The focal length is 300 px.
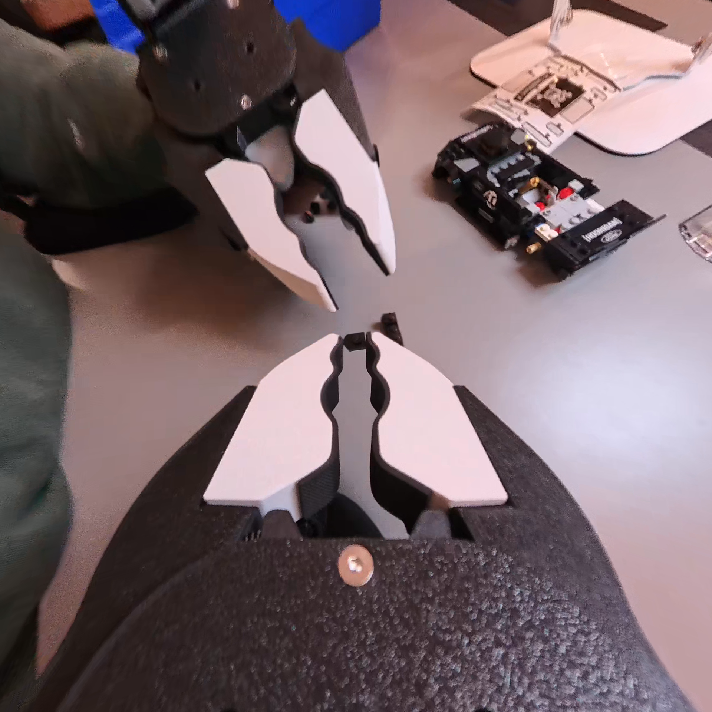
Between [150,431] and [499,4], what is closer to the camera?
[150,431]

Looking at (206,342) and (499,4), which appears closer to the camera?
(206,342)

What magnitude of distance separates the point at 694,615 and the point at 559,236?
0.21 m

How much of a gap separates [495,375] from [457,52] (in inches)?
16.16

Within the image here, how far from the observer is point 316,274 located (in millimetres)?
158

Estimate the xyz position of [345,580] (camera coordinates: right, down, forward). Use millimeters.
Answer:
(-2, 37, 49)

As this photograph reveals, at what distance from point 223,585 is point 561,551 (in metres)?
0.06

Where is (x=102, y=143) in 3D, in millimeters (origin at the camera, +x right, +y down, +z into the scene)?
(-200, -168, 236)

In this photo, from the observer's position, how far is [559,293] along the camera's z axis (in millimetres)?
212

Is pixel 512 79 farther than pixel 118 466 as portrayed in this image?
Yes

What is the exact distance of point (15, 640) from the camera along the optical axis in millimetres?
162

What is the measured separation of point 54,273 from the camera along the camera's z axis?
26.9cm

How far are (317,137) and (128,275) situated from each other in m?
0.23

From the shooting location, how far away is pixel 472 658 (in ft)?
0.13

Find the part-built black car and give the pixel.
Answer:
(539, 200)

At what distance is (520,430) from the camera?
178 millimetres

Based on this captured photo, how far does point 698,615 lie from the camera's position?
0.14 metres

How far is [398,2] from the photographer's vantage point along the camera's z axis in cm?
43.0
